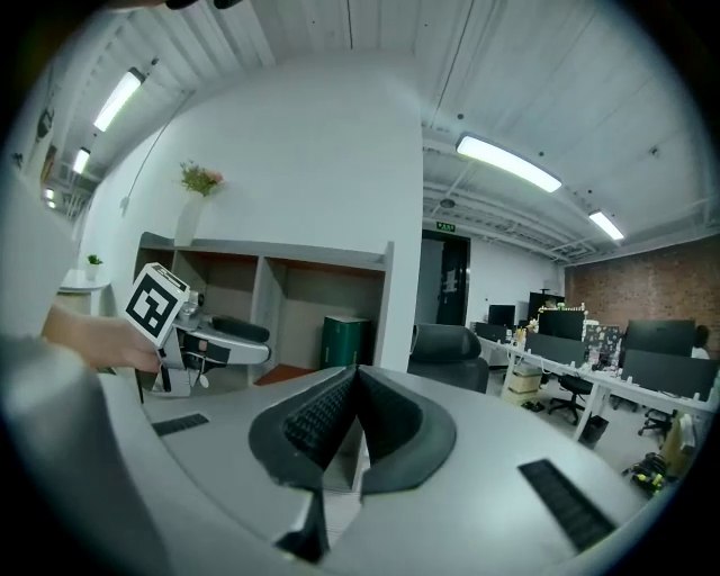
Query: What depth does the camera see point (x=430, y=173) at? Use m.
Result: Around 1.933 m.
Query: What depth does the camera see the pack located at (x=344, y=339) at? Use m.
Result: Around 0.338 m.
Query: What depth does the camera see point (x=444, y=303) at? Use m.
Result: Around 3.553 m.
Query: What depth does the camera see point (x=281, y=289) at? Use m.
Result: Around 0.419 m.
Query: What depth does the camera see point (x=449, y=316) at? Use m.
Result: Around 3.396 m.
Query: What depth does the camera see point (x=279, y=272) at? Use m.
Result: Around 0.396 m.
